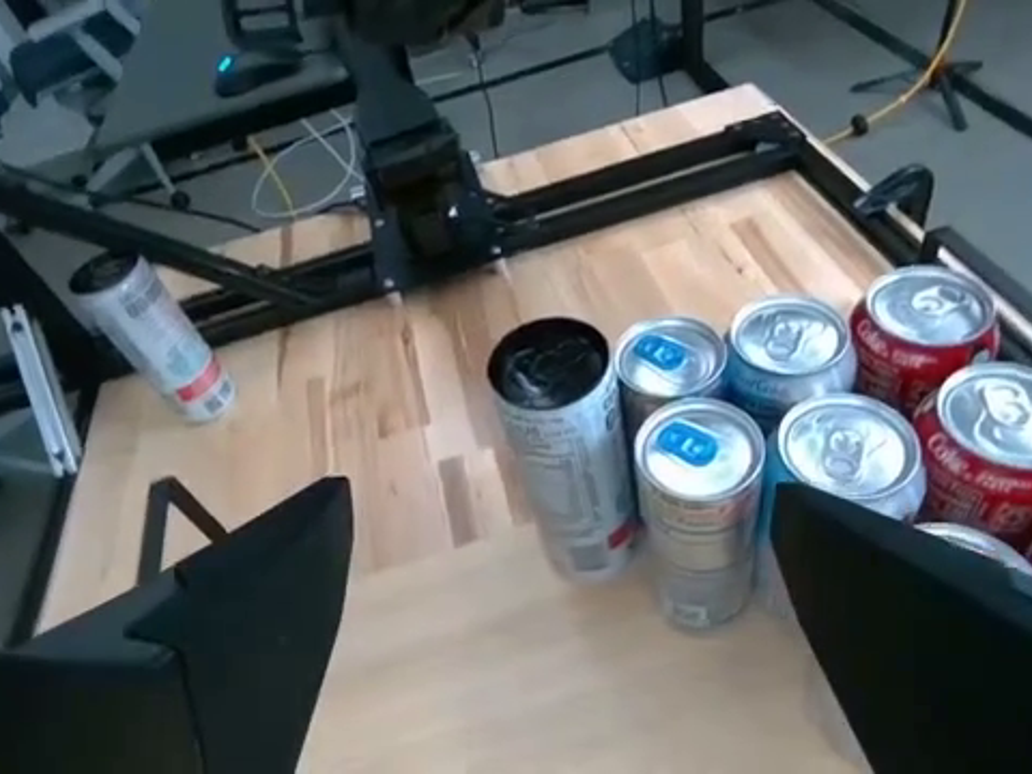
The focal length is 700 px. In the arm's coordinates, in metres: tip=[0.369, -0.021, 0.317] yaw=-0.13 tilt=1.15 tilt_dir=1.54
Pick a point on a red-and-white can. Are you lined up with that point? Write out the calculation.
Red-and-white can: at (1005, 420)
Going straight down, the gripper lands: below the picture
Offset right in the picture: about 0.159 m
Offset up in the picture: about 0.125 m
Picture right, in the arm's axes = (cos(yaw), sin(yaw)) = (cos(-0.13), sin(-0.13)) = (0.992, -0.130)
Picture up, in the arm's axes = (-sin(yaw), cos(yaw)) = (0.130, 0.992)
Move = offset right * picture right + offset up * picture up = 0.159 * (0.992, -0.130) + 0.125 * (0.130, 0.992) = (0.174, 0.103) m
Target = tip + move = (0.369, -0.021) + (0.174, 0.103) = (0.543, 0.082) m
Length of the move = sqrt(0.174^2 + 0.103^2) = 0.202 m
Lined up (within 0.02 m)? 0.202 >= 0.02, so no
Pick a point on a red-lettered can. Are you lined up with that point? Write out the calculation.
Red-lettered can: at (923, 321)
Going straight down, the gripper lands: below the picture
Offset right in the picture: about 0.150 m
Offset up in the picture: about 0.186 m
Picture right, in the arm's axes = (cos(yaw), sin(yaw)) = (cos(-0.13), sin(-0.13)) = (0.992, -0.130)
Picture up, in the arm's axes = (-sin(yaw), cos(yaw)) = (0.130, 0.992)
Move = offset right * picture right + offset up * picture up = 0.150 * (0.992, -0.130) + 0.186 * (0.130, 0.992) = (0.173, 0.165) m
Target = tip + move = (0.369, -0.021) + (0.173, 0.165) = (0.542, 0.144) m
Length of the move = sqrt(0.173^2 + 0.165^2) = 0.239 m
Lined up (within 0.02 m)? 0.239 >= 0.02, so no
